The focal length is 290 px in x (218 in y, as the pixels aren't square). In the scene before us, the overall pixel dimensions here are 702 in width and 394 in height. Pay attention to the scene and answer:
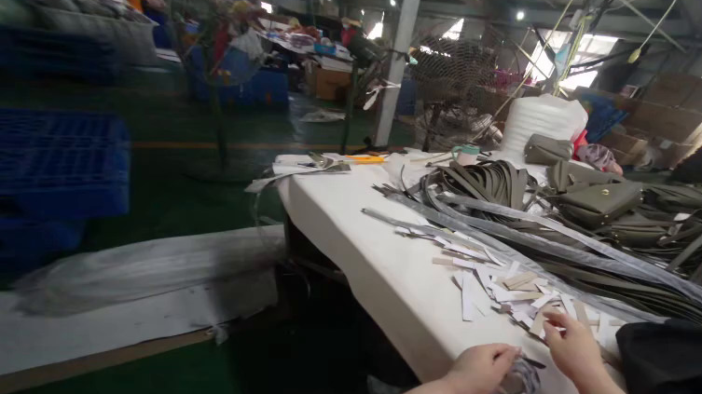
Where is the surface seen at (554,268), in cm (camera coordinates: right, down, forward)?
(46.4, 22.3, 56.5)

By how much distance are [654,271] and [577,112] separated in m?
1.001

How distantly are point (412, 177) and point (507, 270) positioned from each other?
0.552 meters

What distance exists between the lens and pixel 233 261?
4.882 ft

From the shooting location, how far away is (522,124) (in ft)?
4.076

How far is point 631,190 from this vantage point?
2.409 ft

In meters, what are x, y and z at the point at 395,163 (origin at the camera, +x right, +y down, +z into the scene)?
(0.160, -0.157, 1.069)

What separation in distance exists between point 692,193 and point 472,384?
3.820 ft

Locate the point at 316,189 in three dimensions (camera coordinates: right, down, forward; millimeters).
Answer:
(-80, -26, 924)

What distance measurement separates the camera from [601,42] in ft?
17.593

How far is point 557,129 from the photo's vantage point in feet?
3.848

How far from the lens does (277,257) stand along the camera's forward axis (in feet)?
4.838

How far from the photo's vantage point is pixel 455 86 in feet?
4.529

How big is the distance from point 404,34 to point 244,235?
125.2cm

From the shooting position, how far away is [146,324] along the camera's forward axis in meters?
1.339

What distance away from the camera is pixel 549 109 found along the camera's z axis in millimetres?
1131
